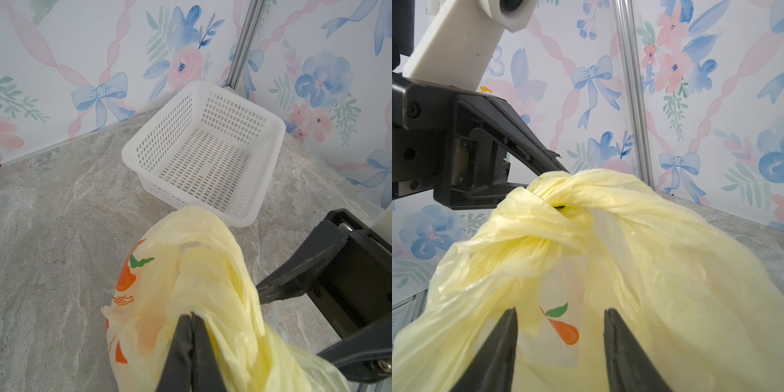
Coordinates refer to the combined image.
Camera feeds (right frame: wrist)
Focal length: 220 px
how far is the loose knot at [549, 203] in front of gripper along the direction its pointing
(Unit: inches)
1.5
